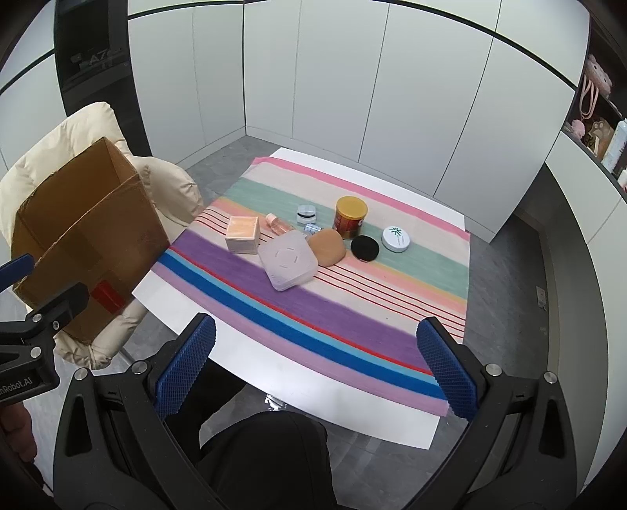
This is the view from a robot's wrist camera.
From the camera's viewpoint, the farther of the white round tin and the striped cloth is the white round tin.
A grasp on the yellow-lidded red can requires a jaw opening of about 5.2 cm.
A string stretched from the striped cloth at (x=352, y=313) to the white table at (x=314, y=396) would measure 14.1 cm.
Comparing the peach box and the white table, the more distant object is the peach box.
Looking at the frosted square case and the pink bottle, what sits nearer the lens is the frosted square case.
